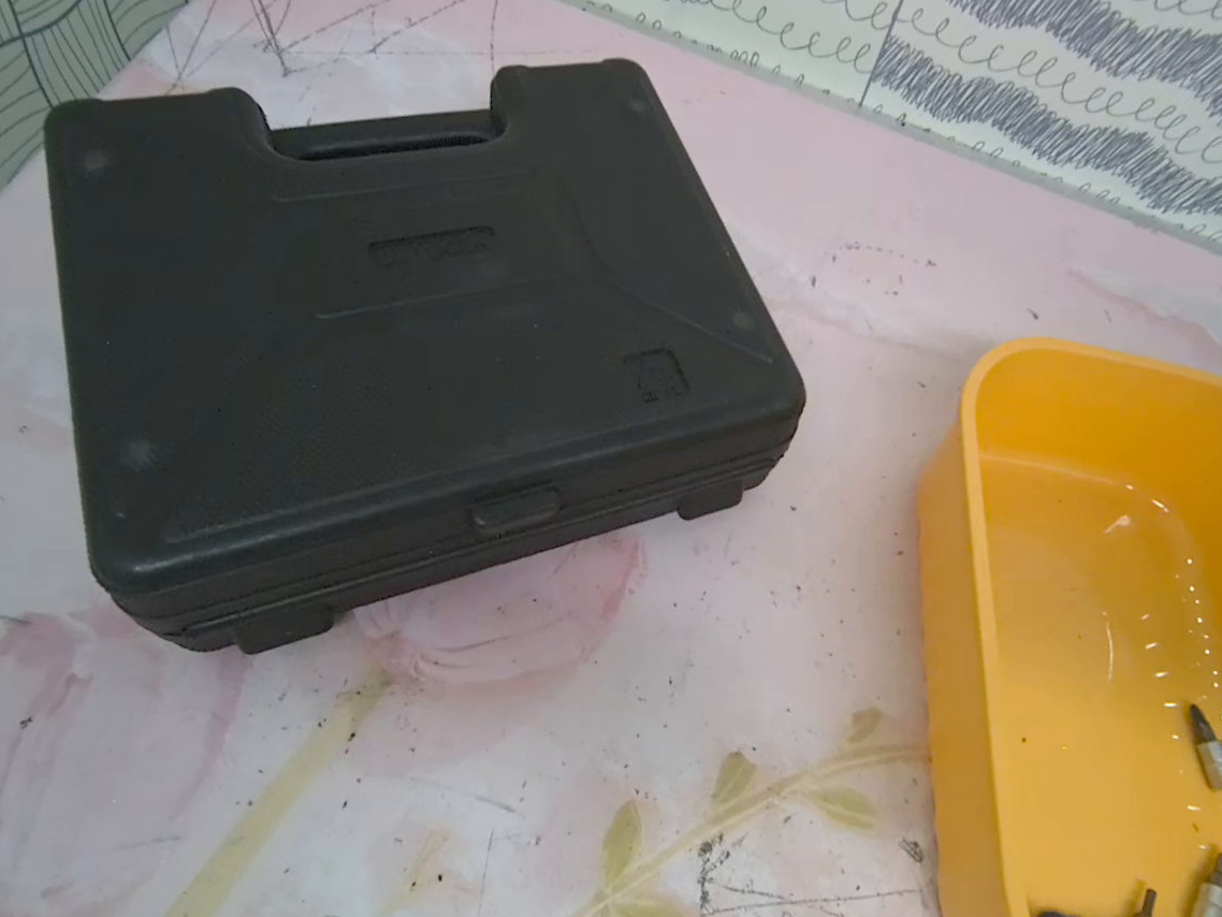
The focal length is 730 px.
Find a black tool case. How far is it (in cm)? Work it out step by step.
Location: (425, 349)
Endpoints: (70, 386), (767, 316)
Span in pixels = sqrt((767 - 70)^2 + (386 - 316)^2) = 701 px
True span ≈ 22.2 cm
Depth = focal length * true span / span in pixels = 730 * 22.2 / 701 = 23.1 cm
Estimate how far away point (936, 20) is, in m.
0.42
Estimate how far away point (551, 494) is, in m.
0.24
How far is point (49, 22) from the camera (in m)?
0.36
